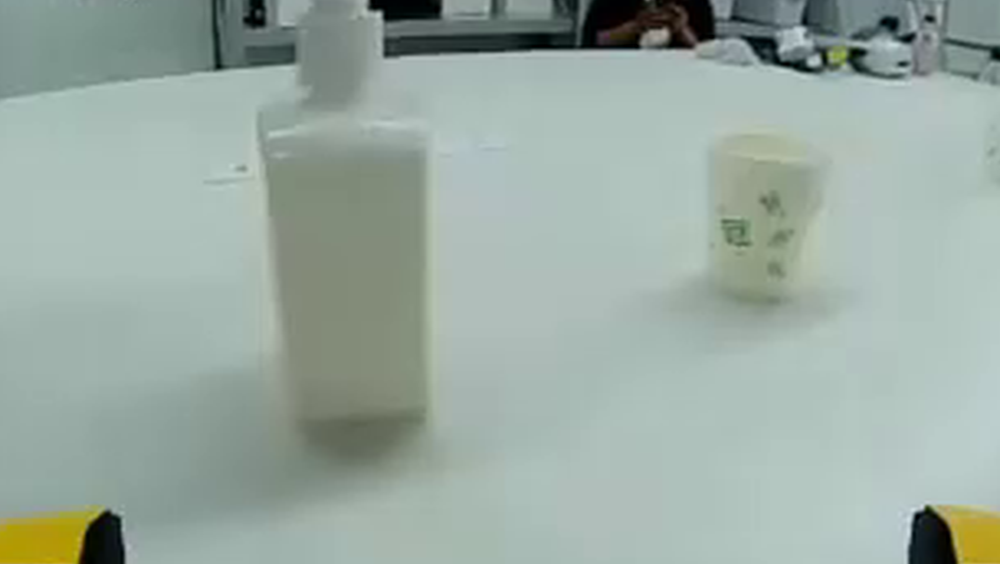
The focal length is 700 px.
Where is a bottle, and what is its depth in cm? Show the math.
Location: (349, 152)
Edges: (262, 158), (428, 175)
Size in the image = √((428 - 262)² + (175 - 158)²) = 167 px
Physical size ≈ 5.6 cm
Distance from the camera = focal length · physical size / size in the image = 700 · 5.6 / 167 = 23.5 cm
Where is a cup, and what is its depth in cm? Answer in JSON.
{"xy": [762, 175], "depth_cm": 35.2}
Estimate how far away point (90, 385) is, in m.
0.28
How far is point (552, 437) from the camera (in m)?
0.27
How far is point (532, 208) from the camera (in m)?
0.53
